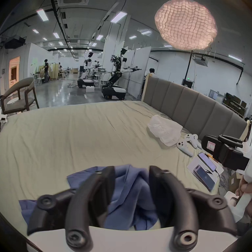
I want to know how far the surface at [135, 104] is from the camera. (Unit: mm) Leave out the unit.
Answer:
1039
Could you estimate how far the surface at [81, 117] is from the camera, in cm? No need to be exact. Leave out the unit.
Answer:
62
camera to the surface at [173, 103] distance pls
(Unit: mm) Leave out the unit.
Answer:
807
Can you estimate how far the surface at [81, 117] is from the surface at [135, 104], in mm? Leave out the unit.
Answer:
621
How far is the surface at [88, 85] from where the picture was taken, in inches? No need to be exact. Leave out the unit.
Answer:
131
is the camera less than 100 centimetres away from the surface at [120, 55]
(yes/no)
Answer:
no
